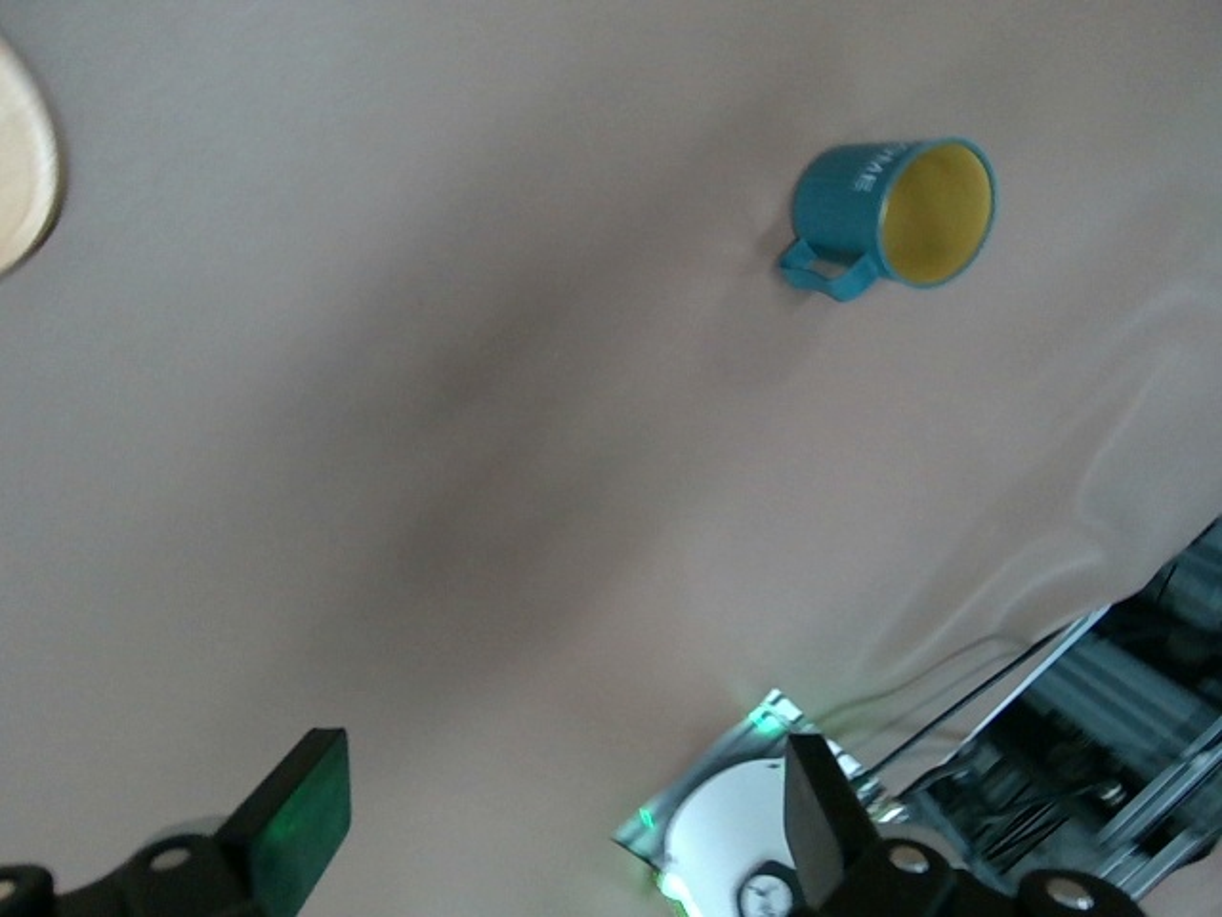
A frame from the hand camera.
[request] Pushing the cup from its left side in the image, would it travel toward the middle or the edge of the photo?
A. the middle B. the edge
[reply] B.
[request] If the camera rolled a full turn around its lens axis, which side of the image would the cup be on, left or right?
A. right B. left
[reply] A.
